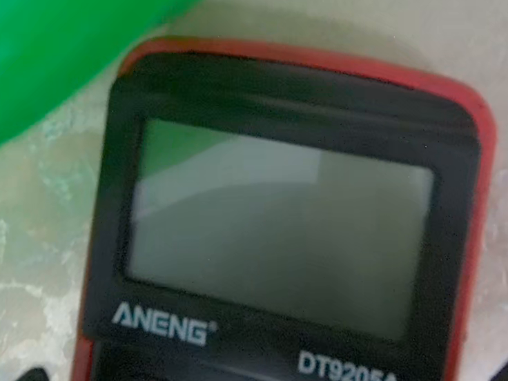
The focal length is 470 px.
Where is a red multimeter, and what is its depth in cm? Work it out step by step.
Position in the image: (285, 224)
Opposite edges: (82, 290), (467, 329)
Span in pixels = sqrt((467 - 82)^2 + (329 - 290)^2) = 387 px
Real span ≈ 8.4 cm
Distance = focal length * real span / span in pixels = 470 * 8.4 / 387 = 10.2 cm
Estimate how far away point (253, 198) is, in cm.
10.0
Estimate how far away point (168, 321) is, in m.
0.10
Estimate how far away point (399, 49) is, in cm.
12.5
